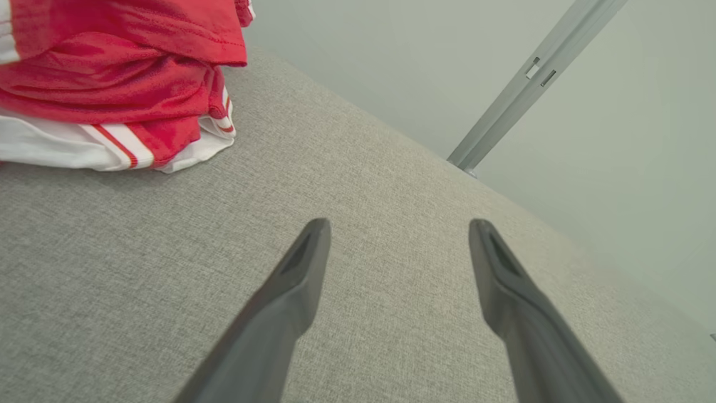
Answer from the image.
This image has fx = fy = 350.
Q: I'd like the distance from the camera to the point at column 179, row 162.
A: 21.2 centimetres
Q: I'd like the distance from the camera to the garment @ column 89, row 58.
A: 17.1 centimetres
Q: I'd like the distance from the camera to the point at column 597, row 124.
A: 65.6 centimetres
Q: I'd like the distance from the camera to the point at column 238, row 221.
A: 21.3 centimetres
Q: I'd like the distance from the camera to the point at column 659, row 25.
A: 54.5 centimetres
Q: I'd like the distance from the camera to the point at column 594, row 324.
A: 31.4 centimetres
